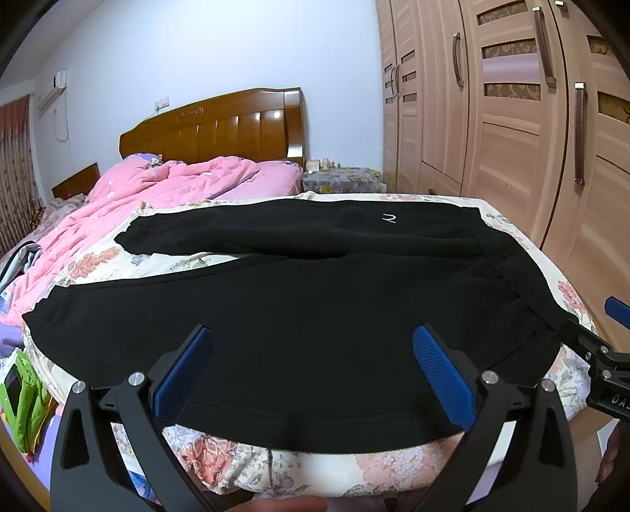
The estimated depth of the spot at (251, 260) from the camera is three hundred millimetres.
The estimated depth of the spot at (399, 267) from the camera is two hundred seventy-one millimetres.
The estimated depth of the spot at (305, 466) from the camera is one hundred twenty-one millimetres.
